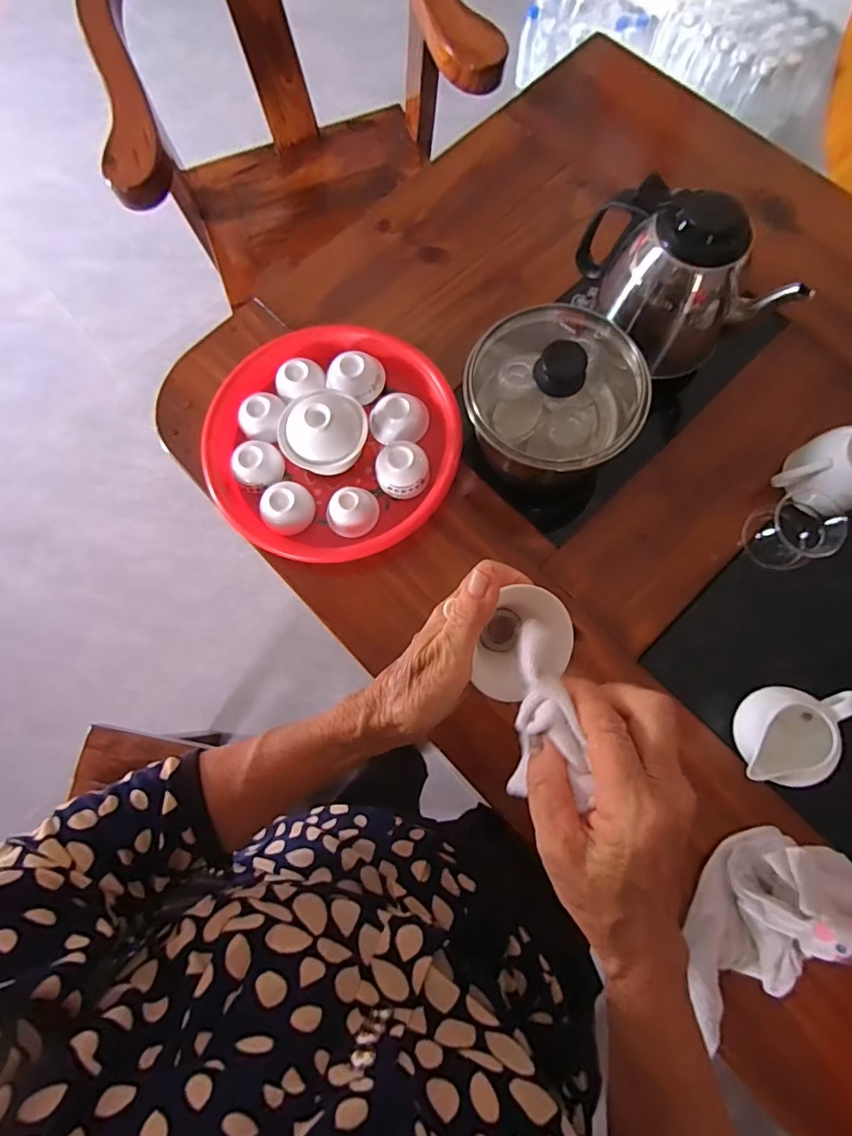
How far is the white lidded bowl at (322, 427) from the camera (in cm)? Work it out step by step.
Edges: (278, 432), (368, 432)
Real size ≈ 8.9 cm
Apparent size = 368 - 278 = 90 px
Focal length ≈ 540 px
Depth = focal length · real size / apparent size = 540 · 8.9 / 90 = 53.4 cm
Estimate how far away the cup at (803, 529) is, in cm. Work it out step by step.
Edges: (742, 534), (849, 534)
Real size ≈ 9.9 cm
Apparent size = 849 - 742 = 107 px
Depth = focal length · real size / apparent size = 540 · 9.9 / 107 = 50.0 cm
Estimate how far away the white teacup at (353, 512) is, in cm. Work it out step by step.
Edges: (326, 512), (380, 512)
Real size ≈ 5.3 cm
Apparent size = 380 - 326 = 54 px
Depth = focal length · real size / apparent size = 540 · 5.3 / 54 = 53.0 cm
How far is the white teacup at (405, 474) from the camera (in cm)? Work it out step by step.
Edges: (402, 441), (402, 500)
Real size ≈ 5.9 cm
Apparent size = 500 - 441 = 59 px
Depth = focal length · real size / apparent size = 540 · 5.9 / 59 = 54.0 cm
